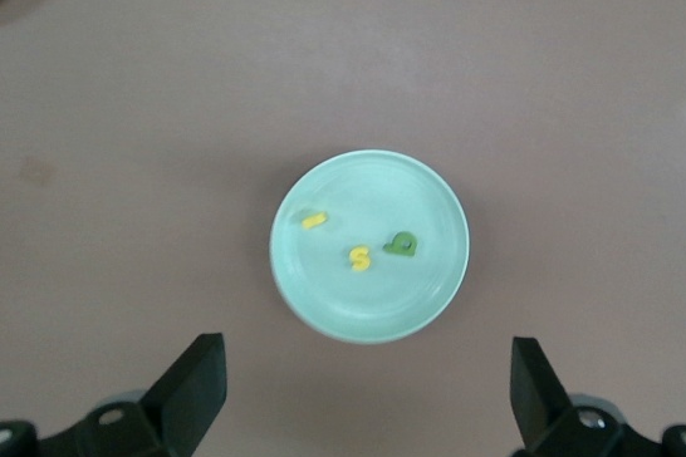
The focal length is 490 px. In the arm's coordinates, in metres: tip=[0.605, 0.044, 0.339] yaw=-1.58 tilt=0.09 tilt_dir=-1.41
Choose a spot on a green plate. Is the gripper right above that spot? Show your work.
Green plate: pixel (375, 195)
Spot straight below the gripper: (363, 197)
Gap right in the image ≈ 0.012 m
Gap up in the image ≈ 0.002 m
Image right, in the arm's axes = (cos(yaw), sin(yaw)) = (cos(-1.58), sin(-1.58)) = (-0.009, -1.000)
Image up, in the arm's axes = (-sin(yaw), cos(yaw)) = (1.000, -0.009)
Move = gap right × image right + gap up × image up = 0.012 × (-0.009, -1.000) + 0.002 × (1.000, -0.009) = (0.002, -0.012) m
Target = tip + move = (0.605, 0.044) + (0.002, -0.012) = (0.607, 0.032) m
Distance to move = √(0.002² + (-0.012)²) = 0.012 m
Lined up (within 0.02 m)? 0.012 < 0.02, so yes
